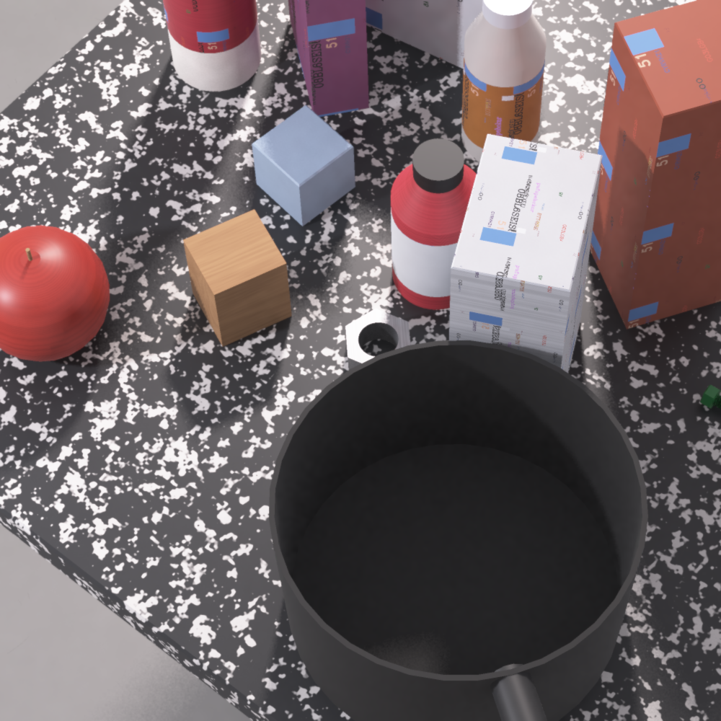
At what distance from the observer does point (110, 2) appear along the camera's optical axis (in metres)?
2.269

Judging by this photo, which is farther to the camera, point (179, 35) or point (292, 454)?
point (179, 35)

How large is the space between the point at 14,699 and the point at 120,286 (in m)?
0.699

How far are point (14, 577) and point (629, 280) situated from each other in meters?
0.893

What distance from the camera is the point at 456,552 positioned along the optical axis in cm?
117.1

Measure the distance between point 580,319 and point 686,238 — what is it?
0.104m

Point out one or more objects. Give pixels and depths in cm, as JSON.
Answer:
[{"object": "block", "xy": [238, 277], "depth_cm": 120.4}, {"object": "pot", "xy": [456, 535], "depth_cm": 117.7}]

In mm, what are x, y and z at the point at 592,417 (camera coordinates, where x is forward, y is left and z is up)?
(1107, -127, -31)

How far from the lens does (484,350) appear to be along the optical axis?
1.115 metres

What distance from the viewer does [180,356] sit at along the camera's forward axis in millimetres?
1247

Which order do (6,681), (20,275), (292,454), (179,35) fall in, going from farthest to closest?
(6,681), (179,35), (20,275), (292,454)

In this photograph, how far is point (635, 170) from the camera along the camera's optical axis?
3.729ft

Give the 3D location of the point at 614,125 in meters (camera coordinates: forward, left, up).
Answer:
(1.151, -0.145, 0.134)

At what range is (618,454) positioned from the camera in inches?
43.23

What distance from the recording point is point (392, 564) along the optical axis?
116.8 cm

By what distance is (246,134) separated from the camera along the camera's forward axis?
1332 mm

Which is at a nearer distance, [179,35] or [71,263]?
[71,263]

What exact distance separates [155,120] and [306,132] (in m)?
0.122
